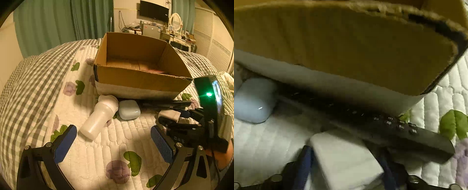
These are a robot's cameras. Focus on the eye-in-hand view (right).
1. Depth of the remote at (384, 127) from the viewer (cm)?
The depth is 9.6 centimetres.
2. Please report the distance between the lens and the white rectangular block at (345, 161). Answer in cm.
The white rectangular block at (345, 161) sits about 9.1 centimetres away.
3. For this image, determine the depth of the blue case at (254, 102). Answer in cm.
It's 12.0 centimetres away.
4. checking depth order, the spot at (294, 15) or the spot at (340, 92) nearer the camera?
Looks like the spot at (294, 15).
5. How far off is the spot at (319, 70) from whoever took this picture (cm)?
The depth is 9.1 centimetres.
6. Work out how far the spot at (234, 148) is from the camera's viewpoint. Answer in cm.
I'd say 10.4 centimetres.
